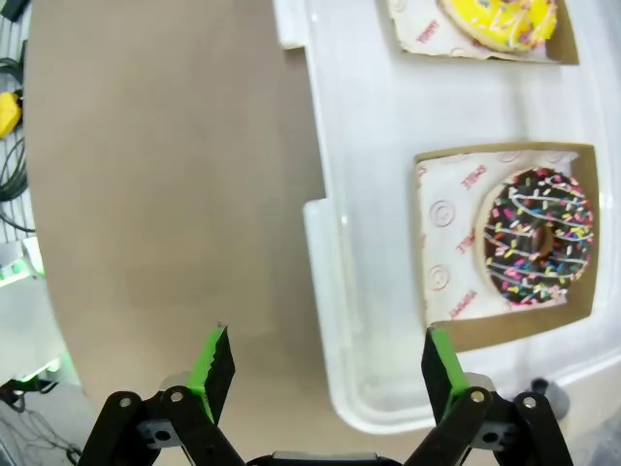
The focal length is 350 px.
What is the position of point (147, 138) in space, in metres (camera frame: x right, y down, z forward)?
(-0.125, -0.076, 0.233)

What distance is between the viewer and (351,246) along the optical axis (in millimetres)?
236

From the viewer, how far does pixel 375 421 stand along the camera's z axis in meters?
0.24

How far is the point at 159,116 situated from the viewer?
9.05 inches

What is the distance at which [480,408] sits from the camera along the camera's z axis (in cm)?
8.2

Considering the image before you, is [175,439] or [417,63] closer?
[175,439]

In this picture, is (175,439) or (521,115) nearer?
(175,439)

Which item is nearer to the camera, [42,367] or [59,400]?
[42,367]

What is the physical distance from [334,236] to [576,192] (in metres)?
0.17

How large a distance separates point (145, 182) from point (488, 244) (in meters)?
0.24

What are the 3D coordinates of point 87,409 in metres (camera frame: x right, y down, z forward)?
(-1.119, 0.828, 1.334)

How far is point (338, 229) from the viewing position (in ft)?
0.72

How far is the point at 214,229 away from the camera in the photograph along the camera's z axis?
24.3 centimetres

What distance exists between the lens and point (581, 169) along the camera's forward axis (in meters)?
0.20

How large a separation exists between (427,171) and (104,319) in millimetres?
285

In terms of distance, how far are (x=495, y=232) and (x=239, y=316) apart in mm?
188

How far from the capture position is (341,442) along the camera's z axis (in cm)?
27.4
